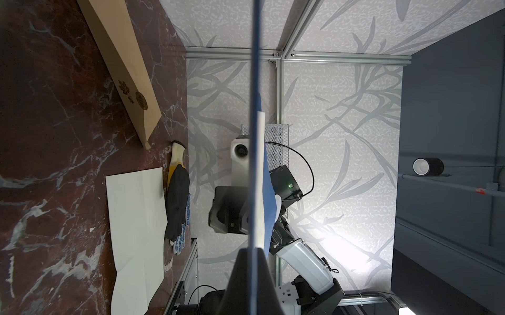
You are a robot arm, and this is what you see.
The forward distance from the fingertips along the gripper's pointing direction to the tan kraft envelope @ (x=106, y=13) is 24.1 cm.
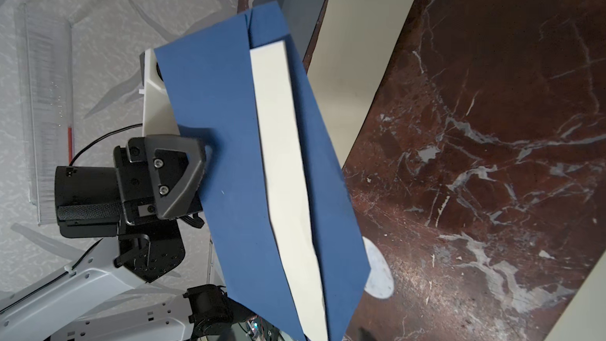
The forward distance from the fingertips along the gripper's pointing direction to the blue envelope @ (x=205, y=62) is 10.6 cm.
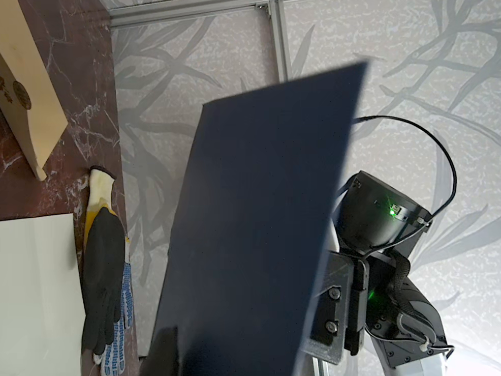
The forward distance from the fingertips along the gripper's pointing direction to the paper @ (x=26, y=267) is 19.9 cm.
